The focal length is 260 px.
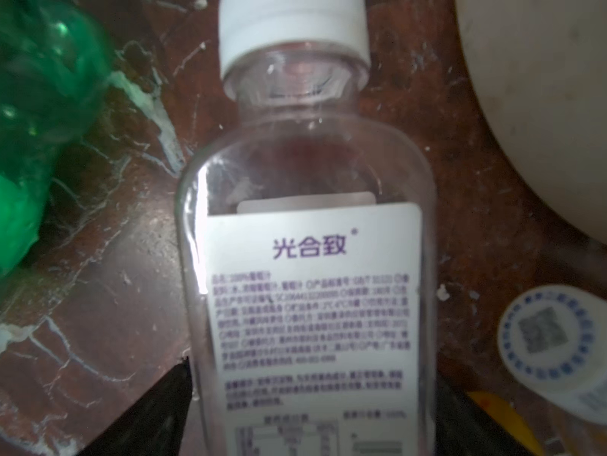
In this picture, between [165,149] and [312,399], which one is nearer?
[312,399]

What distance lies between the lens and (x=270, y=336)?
6.1cm

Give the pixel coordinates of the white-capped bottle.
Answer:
[301,178]

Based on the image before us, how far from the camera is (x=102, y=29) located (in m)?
0.09

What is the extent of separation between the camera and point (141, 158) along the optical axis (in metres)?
0.10

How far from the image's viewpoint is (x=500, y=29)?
74mm

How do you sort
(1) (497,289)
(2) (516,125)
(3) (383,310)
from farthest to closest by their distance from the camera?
(1) (497,289), (2) (516,125), (3) (383,310)

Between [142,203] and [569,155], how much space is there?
143 millimetres

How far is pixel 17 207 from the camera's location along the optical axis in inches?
3.43

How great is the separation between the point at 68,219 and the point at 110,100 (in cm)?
4.8

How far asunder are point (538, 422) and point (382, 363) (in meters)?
0.11

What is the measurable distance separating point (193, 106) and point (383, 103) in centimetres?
7.1

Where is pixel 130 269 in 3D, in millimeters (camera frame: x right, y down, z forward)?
(-72, 16, 106)

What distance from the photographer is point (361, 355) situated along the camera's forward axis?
0.06m

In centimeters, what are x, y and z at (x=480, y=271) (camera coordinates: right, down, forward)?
(7.1, 1.6, 10.4)

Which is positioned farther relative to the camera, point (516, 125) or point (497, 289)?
point (497, 289)

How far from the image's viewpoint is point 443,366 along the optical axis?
110 millimetres

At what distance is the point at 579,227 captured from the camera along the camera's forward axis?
0.316 ft
